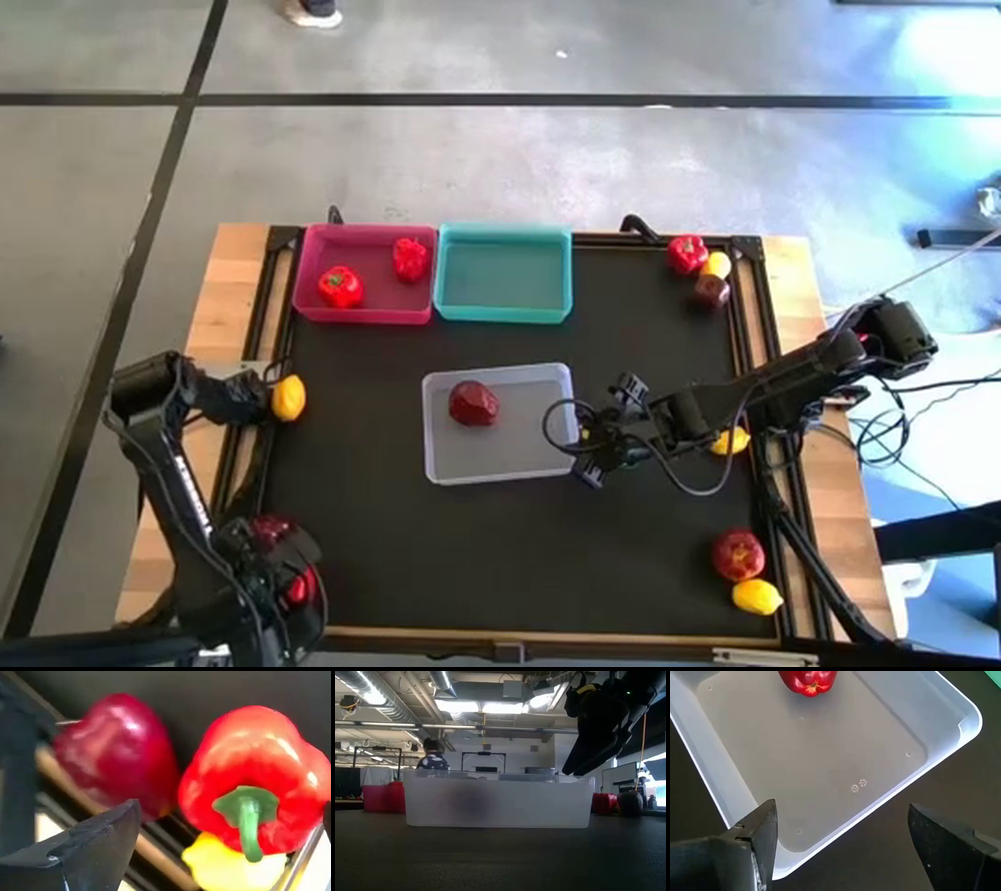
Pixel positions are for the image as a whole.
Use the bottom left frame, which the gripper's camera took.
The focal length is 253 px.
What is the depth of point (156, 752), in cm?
14.4
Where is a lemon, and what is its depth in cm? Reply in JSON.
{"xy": [233, 867], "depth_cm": 15.6}
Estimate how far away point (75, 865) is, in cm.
6.3
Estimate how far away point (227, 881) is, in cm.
15.9
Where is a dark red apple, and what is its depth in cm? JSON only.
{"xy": [117, 752], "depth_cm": 13.4}
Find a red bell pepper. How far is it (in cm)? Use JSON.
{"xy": [256, 783], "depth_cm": 10.6}
